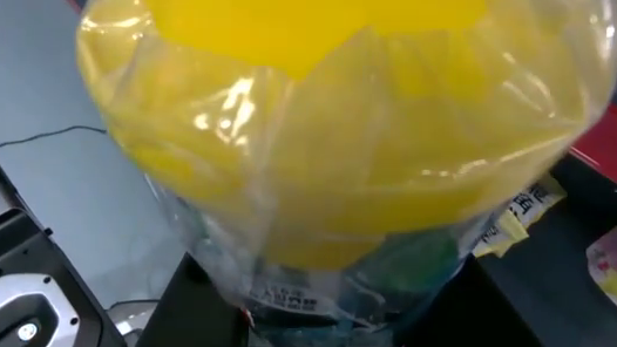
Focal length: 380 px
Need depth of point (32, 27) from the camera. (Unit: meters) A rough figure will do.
1.8 m
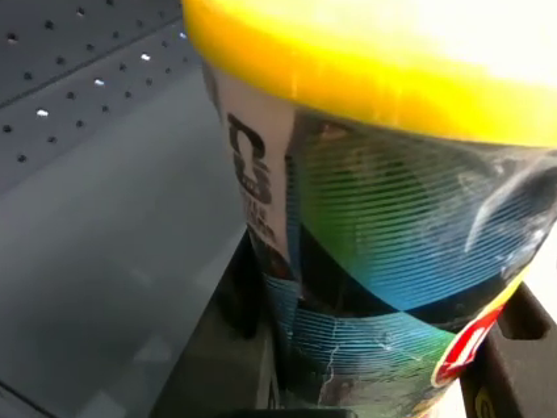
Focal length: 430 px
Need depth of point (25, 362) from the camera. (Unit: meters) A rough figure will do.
0.2 m
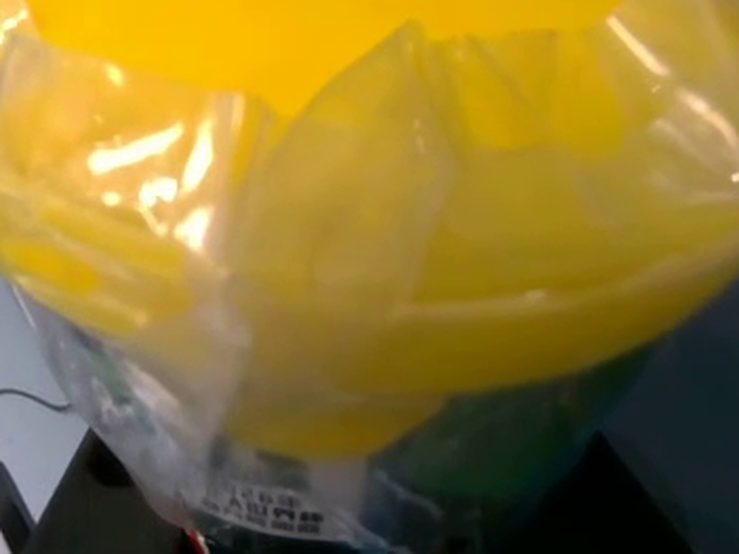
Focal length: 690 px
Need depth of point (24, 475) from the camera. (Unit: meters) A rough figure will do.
1.2 m
